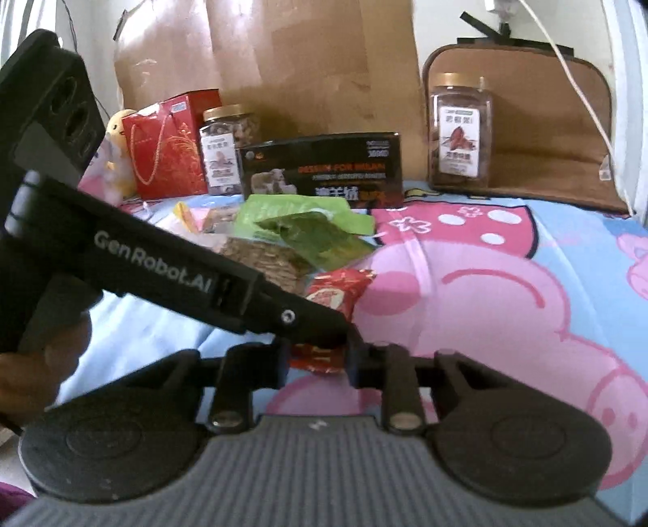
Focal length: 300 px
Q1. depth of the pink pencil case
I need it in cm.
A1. not in view

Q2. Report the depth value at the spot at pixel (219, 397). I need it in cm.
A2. 6.4 centimetres

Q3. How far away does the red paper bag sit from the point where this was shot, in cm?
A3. 49.1 centimetres

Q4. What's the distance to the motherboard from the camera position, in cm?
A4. motherboard not found

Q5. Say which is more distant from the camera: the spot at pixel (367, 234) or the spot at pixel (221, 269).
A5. the spot at pixel (367, 234)

